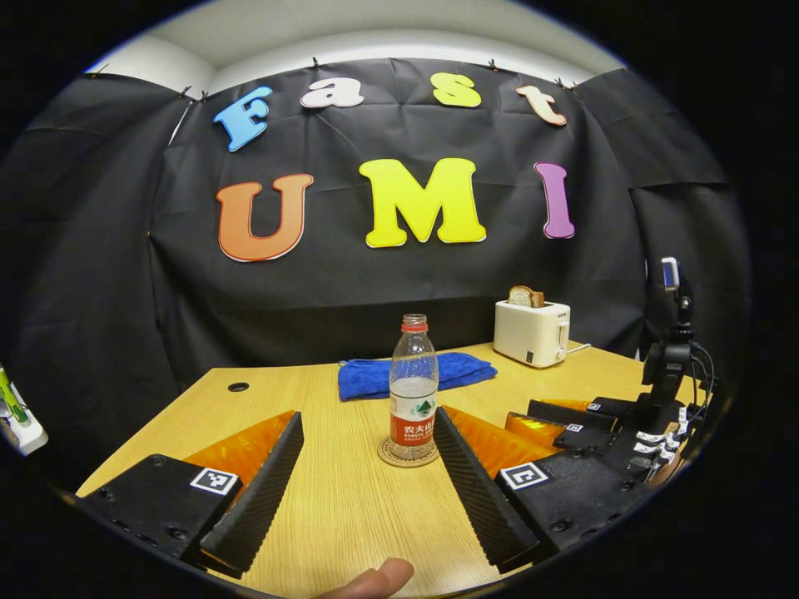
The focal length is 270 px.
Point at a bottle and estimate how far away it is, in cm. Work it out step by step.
Location: (414, 364)
Edge pixels: (389, 386), (437, 387)
Size in pixels = √((437 - 389)² + (387 - 386)²) = 48 px
Actual size ≈ 4.9 cm
Distance = focal length × actual size / size in pixels = 270 × 4.9 / 48 = 27.6 cm
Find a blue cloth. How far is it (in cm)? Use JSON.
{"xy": [461, 368], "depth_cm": 51.1}
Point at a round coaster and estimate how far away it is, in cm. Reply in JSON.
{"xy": [388, 456], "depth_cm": 27.3}
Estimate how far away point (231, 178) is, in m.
0.625
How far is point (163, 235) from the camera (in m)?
0.598
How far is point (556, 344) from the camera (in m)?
0.499
